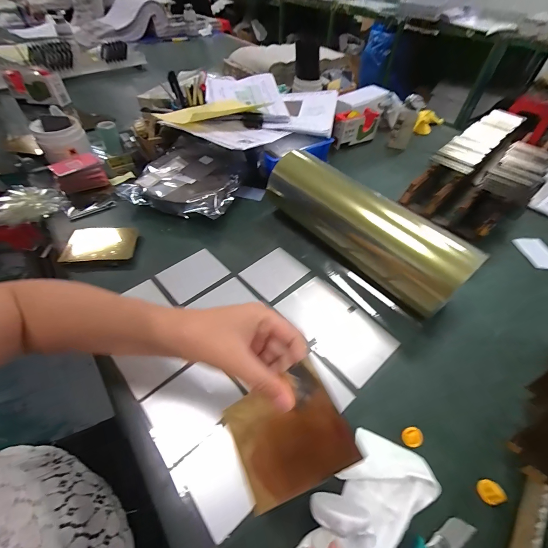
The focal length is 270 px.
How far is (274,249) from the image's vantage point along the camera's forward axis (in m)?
0.512

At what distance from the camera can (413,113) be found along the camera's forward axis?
28.39 inches

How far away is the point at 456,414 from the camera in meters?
0.338

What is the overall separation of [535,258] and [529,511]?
446 millimetres

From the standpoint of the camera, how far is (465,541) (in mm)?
265

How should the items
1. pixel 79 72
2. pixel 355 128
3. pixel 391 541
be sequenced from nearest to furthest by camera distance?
pixel 391 541
pixel 355 128
pixel 79 72

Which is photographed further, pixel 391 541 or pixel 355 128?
pixel 355 128

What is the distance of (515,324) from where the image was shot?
419mm

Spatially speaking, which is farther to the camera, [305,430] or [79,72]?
[79,72]

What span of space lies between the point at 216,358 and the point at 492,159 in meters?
0.693

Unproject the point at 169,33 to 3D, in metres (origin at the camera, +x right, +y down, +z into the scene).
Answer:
(-0.577, -1.326, 1.514)

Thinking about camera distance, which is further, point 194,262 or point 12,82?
point 12,82

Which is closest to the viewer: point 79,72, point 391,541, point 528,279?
point 391,541

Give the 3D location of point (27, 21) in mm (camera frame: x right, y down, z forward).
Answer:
(-1366, -1399, 1520)

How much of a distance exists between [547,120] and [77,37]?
2921mm

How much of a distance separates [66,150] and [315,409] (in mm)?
714

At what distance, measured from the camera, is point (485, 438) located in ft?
1.043

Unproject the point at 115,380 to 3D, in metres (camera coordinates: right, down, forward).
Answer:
(-0.203, 0.136, 0.350)

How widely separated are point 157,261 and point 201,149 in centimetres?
30.9

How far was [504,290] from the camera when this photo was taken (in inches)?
18.13

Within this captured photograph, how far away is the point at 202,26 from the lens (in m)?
1.581

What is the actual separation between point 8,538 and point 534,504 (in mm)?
430

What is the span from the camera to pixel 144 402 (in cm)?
33.8
